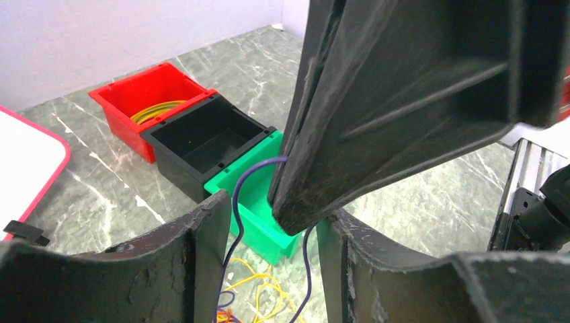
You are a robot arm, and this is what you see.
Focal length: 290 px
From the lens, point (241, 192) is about 41.3 centimeters away.
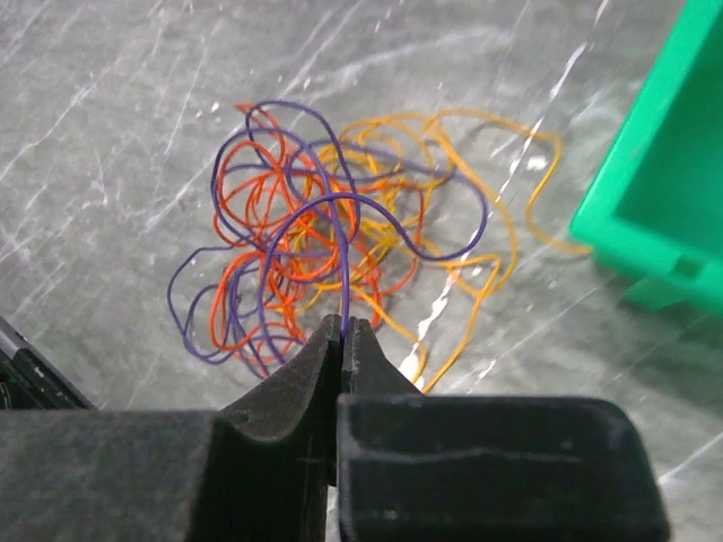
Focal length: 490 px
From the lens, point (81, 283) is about 34.2 centimeters away.
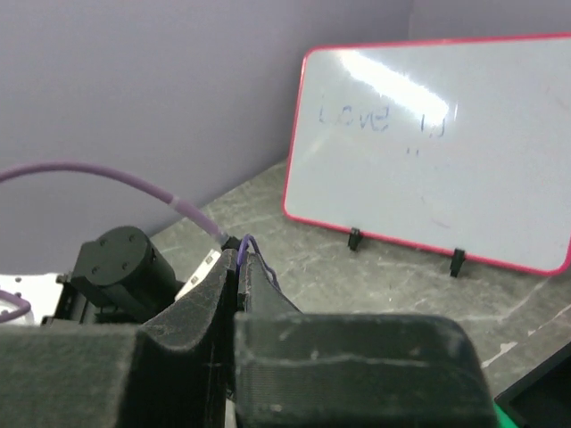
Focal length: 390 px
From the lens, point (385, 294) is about 58.7 centimeters away.
